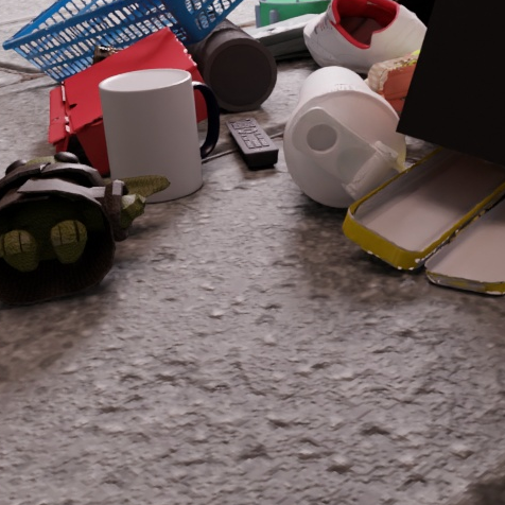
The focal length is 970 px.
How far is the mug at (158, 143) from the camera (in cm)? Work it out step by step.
Opposite edges: (159, 68), (159, 202)
Actual span across the view ≈ 11.6 cm
Span in the image = 202 − 68 = 134 px
Distance = focal length × actual span / span in the image = 970 × 11.6 / 134 = 84.0 cm
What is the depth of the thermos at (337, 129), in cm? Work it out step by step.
Opposite edges: (342, 67), (342, 209)
Actual span across the view ≈ 12.0 cm
Span in the image = 209 − 67 = 142 px
Distance = focal length × actual span / span in the image = 970 × 12.0 / 142 = 82.0 cm
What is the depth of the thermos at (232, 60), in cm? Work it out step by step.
Opposite edges: (212, 31), (261, 105)
Actual span across the view ≈ 10.6 cm
Span in the image = √((261 − 212)² + (105 − 31)²) = 89 px
Distance = focal length × actual span / span in the image = 970 × 10.6 / 89 = 115.5 cm
